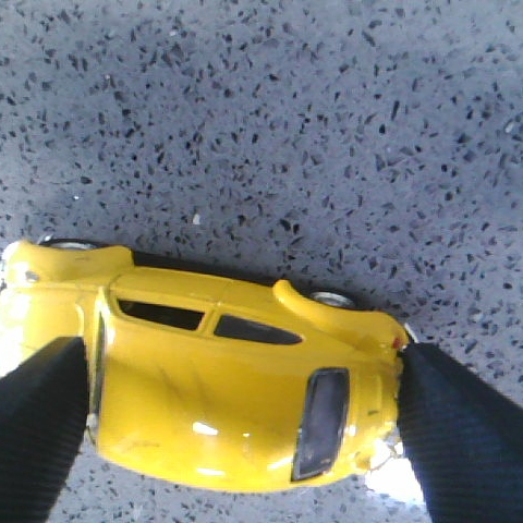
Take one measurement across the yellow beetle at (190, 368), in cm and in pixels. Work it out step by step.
Physical size ~ 4.3 cm
Endpoints: (167, 479), (210, 275)
Apparent size = sqrt((210 - 167)**2 + (479 - 275)**2) = 208 px
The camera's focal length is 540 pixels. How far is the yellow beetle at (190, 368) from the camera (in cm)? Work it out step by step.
Distance = focal length * physical size / apparent size = 540 * 4.3 / 208 = 11.2 cm
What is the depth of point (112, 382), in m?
0.107
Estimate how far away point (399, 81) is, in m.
0.132
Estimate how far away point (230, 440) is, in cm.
10.2
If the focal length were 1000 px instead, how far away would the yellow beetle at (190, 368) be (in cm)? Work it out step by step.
Distance = focal length * physical size / apparent size = 1000 * 4.3 / 208 = 20.7 cm
